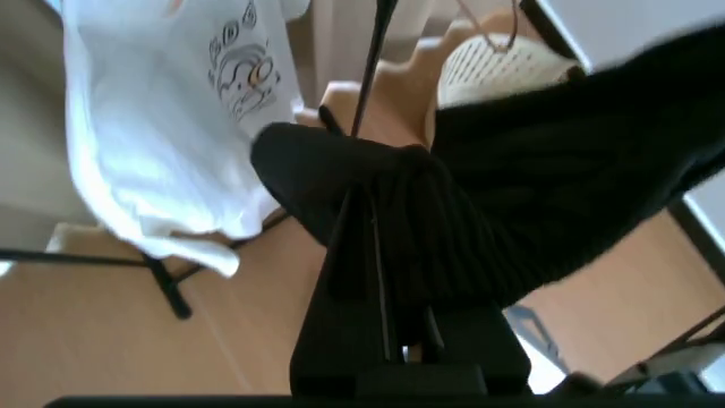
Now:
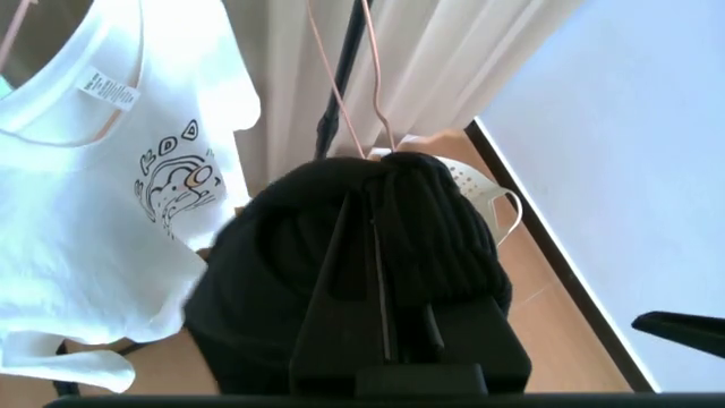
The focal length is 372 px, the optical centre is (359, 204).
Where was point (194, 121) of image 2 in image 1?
[251, 4]
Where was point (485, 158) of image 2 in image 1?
[545, 35]
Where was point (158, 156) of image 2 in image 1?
[222, 46]
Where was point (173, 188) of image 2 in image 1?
[239, 86]
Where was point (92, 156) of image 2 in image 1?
[172, 35]
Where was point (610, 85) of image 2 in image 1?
out of view
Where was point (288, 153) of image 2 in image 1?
[333, 52]
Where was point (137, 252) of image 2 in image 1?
[221, 146]
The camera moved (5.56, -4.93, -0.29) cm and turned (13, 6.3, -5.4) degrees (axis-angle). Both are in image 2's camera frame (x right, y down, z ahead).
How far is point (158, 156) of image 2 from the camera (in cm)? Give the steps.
Same point in image 1: (222, 46)
Lens distortion: small
Without the rotation = (222, 46) rotated by (-13, -6.3, 5.4) degrees = (197, 120)
Shift in x = 197 - 158 = 39 px
Pixels from centre = 197 - 359 = -162 px
Depth = (focal length × move right - pixels from centre × move ahead) / shift = (372 × 5.56 - (-162) × (-0.29)) / 39 = (2068.32 - 46.98) / 39 = 2021.34 / 39 = 51.8 cm
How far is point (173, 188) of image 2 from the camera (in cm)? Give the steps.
Same point in image 1: (239, 86)
Lens distortion: small
Without the rotation = (239, 86) rotated by (-13, -6.3, 5.4) degrees = (207, 159)
Shift in x = 207 - 173 = 34 px
Pixels from centre = 207 - 359 = -152 px
Depth = (focal length × move right - pixels from centre × move ahead) / shift = (372 × 5.56 - (-152) × (-0.29)) / 34 = (2068.32 - 44.08) / 34 = 2024.24 / 34 = 59.5 cm
